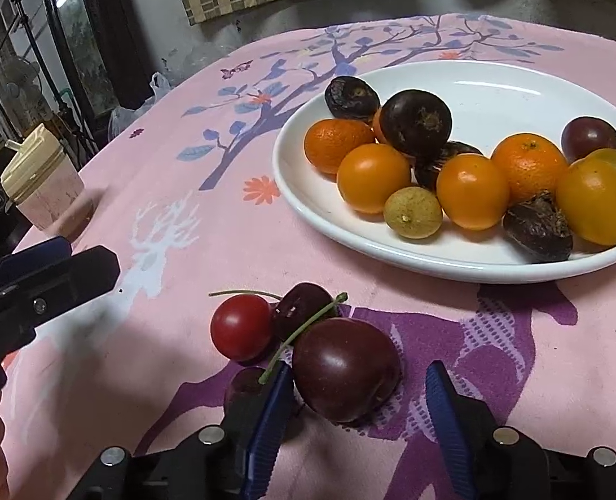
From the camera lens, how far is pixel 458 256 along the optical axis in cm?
15.2

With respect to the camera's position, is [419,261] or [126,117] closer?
[419,261]

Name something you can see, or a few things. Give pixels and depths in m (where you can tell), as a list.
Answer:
- dark plum (346,369): 0.107 m
- white plate (471,259)

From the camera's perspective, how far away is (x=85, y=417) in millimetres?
160

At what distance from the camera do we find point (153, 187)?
319 millimetres

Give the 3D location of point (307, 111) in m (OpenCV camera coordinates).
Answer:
(-0.003, -0.107, 0.255)

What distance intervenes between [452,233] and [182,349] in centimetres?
15.4

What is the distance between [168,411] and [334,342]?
102 millimetres

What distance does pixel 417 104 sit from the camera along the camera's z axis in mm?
158

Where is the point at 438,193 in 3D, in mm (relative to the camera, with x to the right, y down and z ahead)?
(60, -27, 154)

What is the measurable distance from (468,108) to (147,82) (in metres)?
1.560

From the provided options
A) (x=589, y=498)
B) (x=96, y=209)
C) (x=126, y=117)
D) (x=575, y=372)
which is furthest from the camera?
(x=126, y=117)

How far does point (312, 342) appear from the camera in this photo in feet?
0.381

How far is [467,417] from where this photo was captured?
7.7 cm

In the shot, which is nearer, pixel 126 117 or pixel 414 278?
pixel 414 278

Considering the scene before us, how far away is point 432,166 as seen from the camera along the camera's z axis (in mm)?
175

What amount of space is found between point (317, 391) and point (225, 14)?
1.425 m

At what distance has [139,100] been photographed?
1.364 meters
